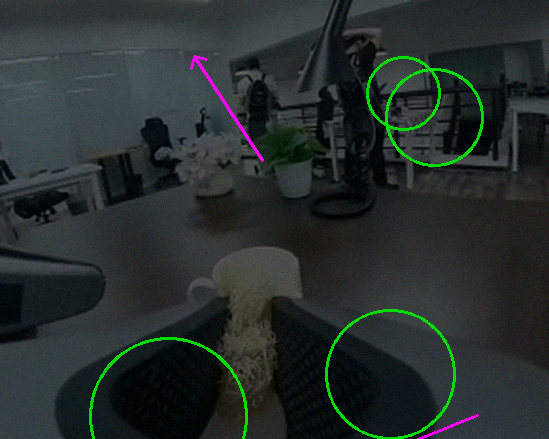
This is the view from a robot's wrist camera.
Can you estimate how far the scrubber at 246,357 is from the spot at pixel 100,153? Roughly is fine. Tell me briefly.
Approximately 466 centimetres.
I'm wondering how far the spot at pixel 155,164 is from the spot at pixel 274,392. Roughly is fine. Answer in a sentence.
I get 461 centimetres.
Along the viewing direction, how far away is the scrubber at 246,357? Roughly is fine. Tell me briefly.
Around 11 centimetres.
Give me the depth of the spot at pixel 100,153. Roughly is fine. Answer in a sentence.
It's 383 centimetres away.
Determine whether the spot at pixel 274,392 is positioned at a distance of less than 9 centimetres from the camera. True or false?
False.
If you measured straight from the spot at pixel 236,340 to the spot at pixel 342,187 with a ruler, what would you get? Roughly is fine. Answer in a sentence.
The distance is about 67 centimetres.
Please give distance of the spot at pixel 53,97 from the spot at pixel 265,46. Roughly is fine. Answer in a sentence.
They're about 342 centimetres apart.
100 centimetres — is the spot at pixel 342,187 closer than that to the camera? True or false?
True.
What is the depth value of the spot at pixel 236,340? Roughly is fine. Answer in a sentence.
It's 11 centimetres away.
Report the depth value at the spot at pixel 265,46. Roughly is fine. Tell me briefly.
About 410 centimetres.
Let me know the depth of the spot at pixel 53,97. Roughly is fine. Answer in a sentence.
I'd say 322 centimetres.
